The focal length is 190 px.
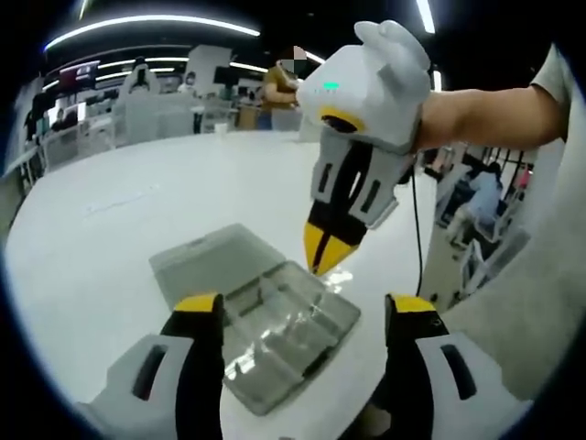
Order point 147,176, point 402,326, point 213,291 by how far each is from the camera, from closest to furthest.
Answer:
point 402,326 → point 213,291 → point 147,176

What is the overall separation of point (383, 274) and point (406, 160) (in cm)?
26.1

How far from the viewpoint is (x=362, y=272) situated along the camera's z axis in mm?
319

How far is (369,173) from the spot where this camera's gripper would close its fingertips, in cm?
9.9

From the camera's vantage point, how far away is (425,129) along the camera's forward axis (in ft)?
0.402

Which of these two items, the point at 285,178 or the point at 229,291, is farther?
the point at 285,178

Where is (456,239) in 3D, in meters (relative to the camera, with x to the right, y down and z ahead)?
(2.243, 0.379, 2.131)

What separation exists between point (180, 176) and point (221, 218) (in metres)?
0.246

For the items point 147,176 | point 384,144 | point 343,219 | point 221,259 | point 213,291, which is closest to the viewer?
point 384,144

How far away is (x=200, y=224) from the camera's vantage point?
1.093 feet

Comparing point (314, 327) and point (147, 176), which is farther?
point (147, 176)

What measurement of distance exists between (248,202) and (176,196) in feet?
0.587

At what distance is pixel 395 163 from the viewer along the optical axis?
0.416 ft

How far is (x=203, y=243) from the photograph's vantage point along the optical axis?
0.268 metres

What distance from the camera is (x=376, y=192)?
139mm

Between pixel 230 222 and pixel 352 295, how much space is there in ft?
0.843

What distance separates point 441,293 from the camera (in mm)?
1314

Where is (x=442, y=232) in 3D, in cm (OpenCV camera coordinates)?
(215.9, 28.9, 238.7)

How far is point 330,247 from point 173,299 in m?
0.186

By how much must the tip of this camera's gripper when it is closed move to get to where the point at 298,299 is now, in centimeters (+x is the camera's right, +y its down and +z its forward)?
(-0.1, 6.8, 12.6)

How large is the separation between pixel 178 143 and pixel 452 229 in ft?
10.357

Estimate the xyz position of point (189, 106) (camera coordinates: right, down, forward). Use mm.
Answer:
(-718, -687, 964)

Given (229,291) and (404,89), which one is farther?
(229,291)

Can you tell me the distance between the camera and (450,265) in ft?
5.608

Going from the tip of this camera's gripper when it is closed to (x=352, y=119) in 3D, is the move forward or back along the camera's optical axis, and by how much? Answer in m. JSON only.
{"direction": "back", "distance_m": 0.032}

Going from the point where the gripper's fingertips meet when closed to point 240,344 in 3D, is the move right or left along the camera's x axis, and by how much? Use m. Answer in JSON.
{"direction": "left", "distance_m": 0.067}

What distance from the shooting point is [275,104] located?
1375mm
